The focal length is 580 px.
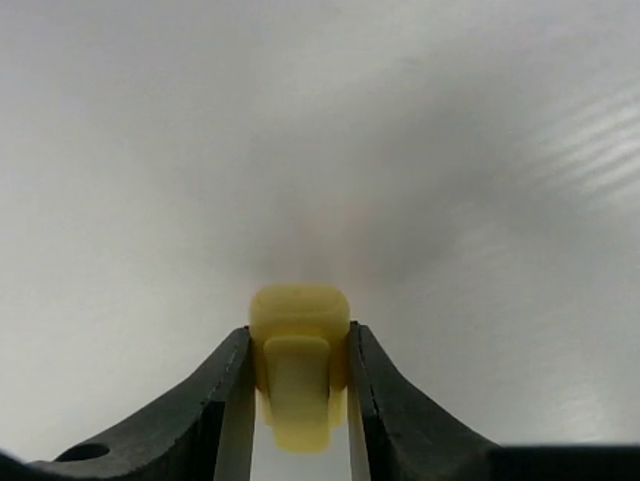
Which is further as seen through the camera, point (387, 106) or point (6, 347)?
point (6, 347)

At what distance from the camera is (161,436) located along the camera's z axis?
0.080 metres

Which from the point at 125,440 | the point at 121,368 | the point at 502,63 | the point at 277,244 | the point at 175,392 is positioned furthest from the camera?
the point at 121,368

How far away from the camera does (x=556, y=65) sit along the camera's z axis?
0.140 meters

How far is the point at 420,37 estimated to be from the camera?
0.461 ft

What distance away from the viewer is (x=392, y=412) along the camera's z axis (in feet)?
0.290

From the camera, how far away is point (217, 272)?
175mm

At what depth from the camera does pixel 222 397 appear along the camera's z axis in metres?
0.096

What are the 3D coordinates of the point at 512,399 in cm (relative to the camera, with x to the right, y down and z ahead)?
(6.2, 5.1, 18.4)

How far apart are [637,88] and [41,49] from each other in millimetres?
149

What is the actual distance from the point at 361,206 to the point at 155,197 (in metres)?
0.059

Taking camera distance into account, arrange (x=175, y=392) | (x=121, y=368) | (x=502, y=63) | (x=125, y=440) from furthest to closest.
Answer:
(x=121, y=368), (x=502, y=63), (x=175, y=392), (x=125, y=440)

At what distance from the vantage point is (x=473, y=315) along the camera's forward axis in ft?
0.563

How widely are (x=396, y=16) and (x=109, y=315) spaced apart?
125mm

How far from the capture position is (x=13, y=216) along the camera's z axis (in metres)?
0.175

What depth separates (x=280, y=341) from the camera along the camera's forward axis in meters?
0.130

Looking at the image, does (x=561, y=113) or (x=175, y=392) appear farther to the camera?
(x=561, y=113)

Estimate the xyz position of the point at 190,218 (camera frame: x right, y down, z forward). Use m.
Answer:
(-0.037, -0.006, 0.168)

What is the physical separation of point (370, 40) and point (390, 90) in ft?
0.043

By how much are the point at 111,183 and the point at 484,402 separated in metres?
0.133

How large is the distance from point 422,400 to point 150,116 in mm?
106

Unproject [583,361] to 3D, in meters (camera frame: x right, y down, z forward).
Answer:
(0.080, 0.037, 0.174)

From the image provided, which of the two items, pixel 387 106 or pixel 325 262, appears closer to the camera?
pixel 387 106
